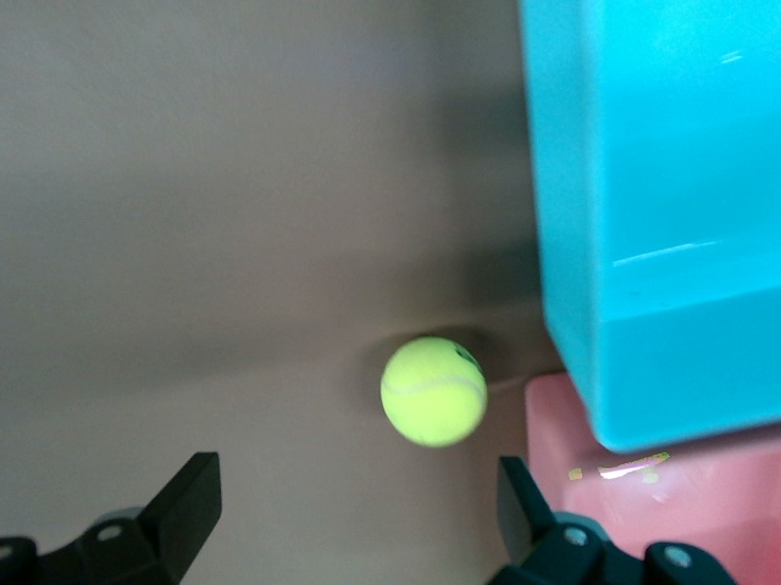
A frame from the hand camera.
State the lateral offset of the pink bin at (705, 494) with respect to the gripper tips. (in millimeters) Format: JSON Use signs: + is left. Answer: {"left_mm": -288}
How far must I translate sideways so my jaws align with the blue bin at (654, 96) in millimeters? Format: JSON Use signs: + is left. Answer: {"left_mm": -162}
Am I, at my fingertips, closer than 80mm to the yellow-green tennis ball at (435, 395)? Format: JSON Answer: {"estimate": false}
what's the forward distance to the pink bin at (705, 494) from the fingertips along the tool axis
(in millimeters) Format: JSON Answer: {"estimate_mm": 230}
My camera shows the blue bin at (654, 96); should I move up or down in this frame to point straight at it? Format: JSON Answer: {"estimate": "up"}
